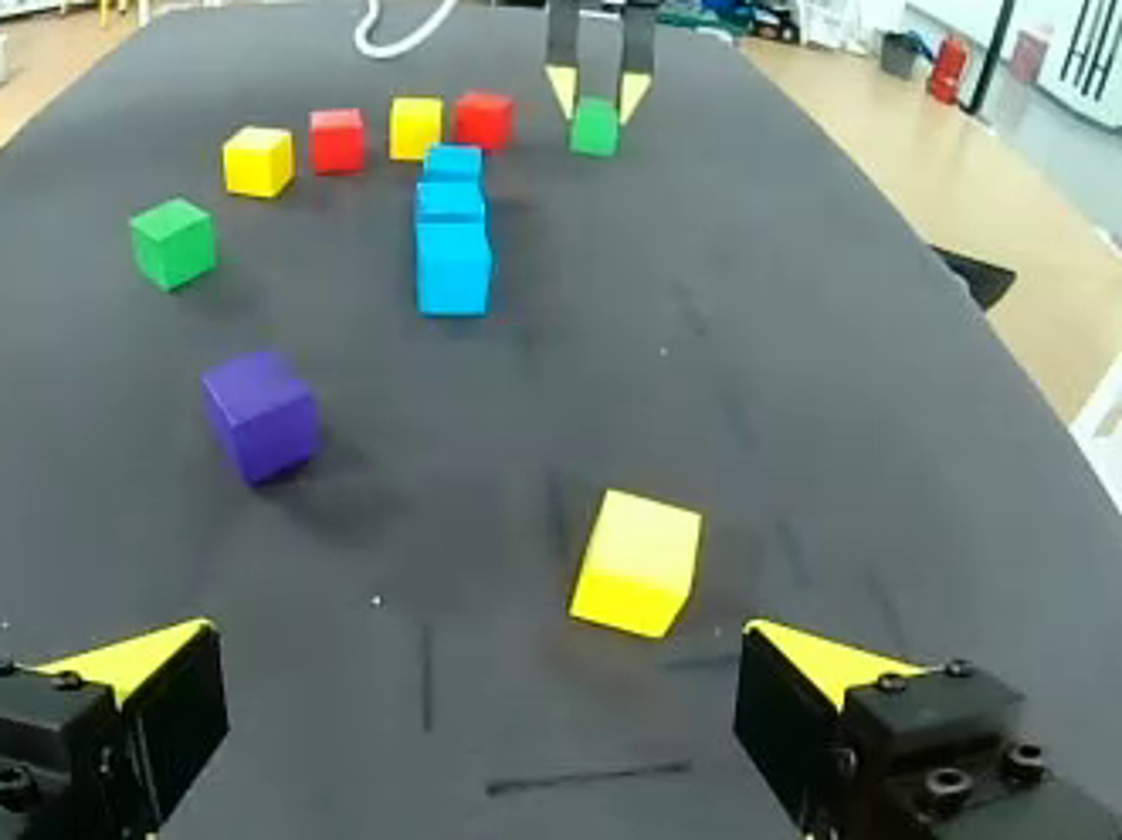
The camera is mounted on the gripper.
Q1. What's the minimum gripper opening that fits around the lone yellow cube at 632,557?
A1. 3.3 centimetres, roughly.

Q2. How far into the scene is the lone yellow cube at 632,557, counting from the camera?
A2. Approximately 19.5 centimetres.

